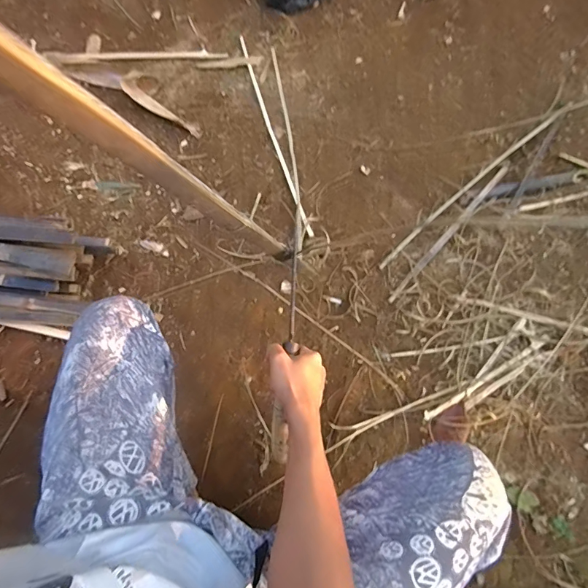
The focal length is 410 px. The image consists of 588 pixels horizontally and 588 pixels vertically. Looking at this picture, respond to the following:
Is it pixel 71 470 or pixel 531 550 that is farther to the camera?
pixel 531 550

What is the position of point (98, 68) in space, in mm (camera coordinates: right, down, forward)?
(-566, -655, 1188)

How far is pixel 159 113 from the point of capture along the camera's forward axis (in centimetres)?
115.6

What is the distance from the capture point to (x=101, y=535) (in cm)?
49.0

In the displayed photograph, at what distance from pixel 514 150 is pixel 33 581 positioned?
1.240 m

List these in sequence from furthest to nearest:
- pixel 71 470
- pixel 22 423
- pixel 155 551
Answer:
pixel 22 423 → pixel 71 470 → pixel 155 551

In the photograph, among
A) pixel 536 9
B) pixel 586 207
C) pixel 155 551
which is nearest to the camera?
pixel 155 551

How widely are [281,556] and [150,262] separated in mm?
744

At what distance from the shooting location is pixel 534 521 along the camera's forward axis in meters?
0.755

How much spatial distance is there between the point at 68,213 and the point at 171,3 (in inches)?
31.11

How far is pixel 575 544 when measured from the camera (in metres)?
0.741

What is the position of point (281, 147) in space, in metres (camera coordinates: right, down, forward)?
(-0.032, -0.390, 1.091)

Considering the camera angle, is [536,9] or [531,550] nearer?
[531,550]

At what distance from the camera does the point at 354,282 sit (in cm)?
93.8

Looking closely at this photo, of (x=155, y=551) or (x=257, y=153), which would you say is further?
(x=257, y=153)

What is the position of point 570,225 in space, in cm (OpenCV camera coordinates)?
(67.4, -16.6, 99.7)

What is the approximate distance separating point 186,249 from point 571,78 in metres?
1.182

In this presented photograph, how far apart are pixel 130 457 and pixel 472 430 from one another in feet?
2.009

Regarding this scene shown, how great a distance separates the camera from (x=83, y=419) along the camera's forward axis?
1.796ft

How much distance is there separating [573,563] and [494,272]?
1.882 ft

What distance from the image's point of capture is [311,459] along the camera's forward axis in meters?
0.461

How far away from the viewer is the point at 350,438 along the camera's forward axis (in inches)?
31.35

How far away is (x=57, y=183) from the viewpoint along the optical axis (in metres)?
1.077
